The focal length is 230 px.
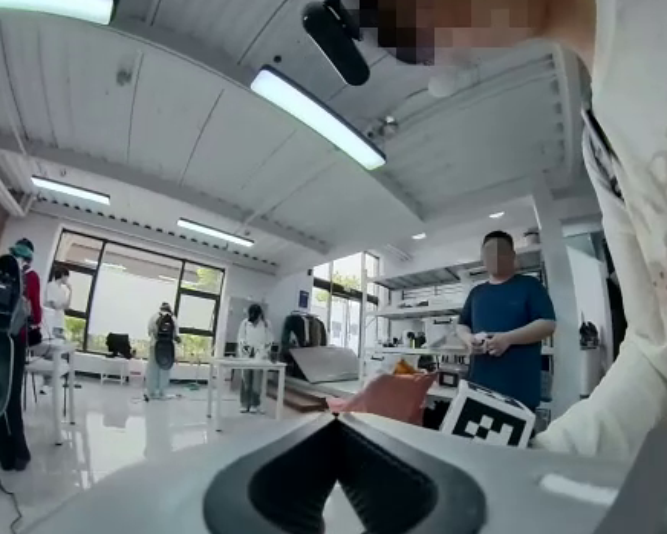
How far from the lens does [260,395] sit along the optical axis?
284.7cm

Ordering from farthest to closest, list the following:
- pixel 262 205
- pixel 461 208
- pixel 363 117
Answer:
1. pixel 262 205
2. pixel 461 208
3. pixel 363 117

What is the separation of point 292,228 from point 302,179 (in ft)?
4.640

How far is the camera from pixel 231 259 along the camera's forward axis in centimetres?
491.8

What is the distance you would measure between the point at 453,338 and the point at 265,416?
8.240 feet

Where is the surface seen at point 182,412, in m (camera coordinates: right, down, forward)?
(-1.921, 1.781, 2.236)

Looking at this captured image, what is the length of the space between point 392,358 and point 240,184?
112.01 inches

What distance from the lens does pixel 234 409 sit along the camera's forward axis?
2.729m

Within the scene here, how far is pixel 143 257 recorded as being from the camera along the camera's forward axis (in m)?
3.909

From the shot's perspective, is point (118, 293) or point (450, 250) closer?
point (118, 293)

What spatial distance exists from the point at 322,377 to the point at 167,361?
9.097 ft

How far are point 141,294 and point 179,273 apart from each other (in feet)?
2.967

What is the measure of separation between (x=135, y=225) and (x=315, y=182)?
12.045ft

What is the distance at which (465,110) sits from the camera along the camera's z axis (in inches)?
64.70

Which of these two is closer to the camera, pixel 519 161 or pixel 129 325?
pixel 519 161

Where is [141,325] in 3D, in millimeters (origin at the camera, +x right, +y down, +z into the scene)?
(-3756, 1030, 3622)

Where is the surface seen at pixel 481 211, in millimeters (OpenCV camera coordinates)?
(1797, -715, 2552)

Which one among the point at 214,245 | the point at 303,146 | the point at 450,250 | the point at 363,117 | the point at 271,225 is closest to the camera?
the point at 363,117

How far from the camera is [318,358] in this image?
4.632 m

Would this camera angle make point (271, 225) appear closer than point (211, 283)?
Yes

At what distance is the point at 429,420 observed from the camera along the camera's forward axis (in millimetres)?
2064

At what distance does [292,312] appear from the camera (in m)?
5.723

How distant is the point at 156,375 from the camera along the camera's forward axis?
265.9 centimetres
